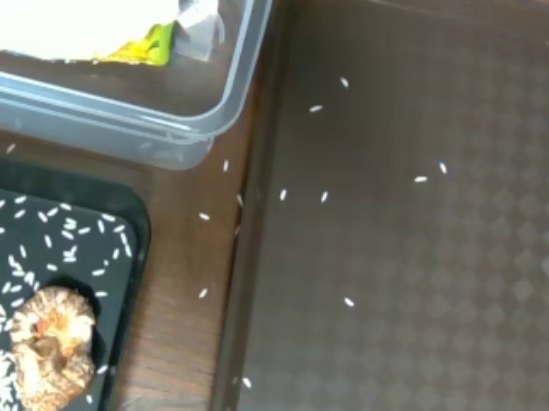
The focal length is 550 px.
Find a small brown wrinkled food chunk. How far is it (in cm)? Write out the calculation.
Location: (53, 318)
Edge pixels: (14, 352), (89, 352)
Apparent size = 89 - 14 = 75 px
Physical size ≈ 3.6 cm
Distance from the camera = focal length · physical size / apparent size = 550 · 3.6 / 75 = 26.4 cm
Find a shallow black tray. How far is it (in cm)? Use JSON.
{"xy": [524, 267], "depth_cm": 33.3}
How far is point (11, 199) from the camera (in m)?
0.301
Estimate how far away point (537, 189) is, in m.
0.339
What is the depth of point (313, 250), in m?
0.319
